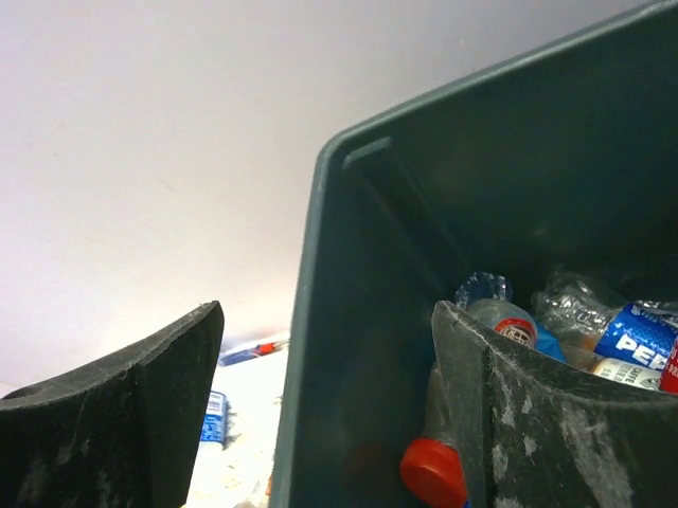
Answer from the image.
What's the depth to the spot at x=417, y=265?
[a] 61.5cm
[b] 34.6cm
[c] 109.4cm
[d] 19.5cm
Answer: [b]
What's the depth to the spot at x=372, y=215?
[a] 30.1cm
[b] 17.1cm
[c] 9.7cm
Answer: [a]
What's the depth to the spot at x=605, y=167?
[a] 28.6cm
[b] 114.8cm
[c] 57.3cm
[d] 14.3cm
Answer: [a]
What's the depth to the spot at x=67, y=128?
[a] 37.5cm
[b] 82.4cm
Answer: [a]
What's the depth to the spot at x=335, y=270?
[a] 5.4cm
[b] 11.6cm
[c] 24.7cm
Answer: [c]
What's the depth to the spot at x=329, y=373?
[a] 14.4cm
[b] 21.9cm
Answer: [b]
